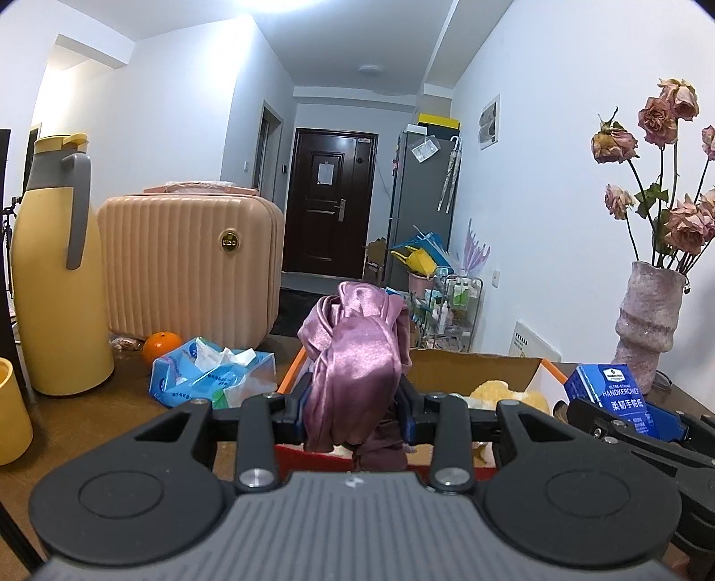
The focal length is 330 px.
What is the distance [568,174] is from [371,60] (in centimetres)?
285.3

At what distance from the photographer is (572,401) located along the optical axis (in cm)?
16.2

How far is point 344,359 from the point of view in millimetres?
105

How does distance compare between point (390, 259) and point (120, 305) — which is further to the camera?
point (390, 259)

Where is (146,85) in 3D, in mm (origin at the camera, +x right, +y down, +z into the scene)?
(-1910, -1944, 2120)

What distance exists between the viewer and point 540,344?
118.2cm

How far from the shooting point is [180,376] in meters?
0.33

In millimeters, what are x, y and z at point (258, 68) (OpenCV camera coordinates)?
(-926, -2178, 2517)

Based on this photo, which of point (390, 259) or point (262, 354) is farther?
point (390, 259)

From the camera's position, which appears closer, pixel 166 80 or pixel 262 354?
pixel 262 354

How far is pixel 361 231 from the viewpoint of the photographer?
4.55 metres

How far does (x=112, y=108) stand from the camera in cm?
215.9

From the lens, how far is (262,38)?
7.761ft

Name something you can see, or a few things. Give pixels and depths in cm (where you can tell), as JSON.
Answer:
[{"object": "yellow thermos", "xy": [54, 286]}, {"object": "yellow cup", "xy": [11, 416]}, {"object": "yellow plush toy", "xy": [510, 396]}, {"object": "tissue pack", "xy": [612, 398], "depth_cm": 14.6}, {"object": "pink suitcase", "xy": [188, 264], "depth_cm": 41.1}, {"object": "open orange cardboard box", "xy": [474, 369], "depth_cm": 41.7}]

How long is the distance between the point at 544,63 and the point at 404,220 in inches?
73.51

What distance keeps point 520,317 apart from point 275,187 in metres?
3.30

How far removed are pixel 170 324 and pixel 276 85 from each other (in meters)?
3.69

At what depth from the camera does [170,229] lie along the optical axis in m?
0.40
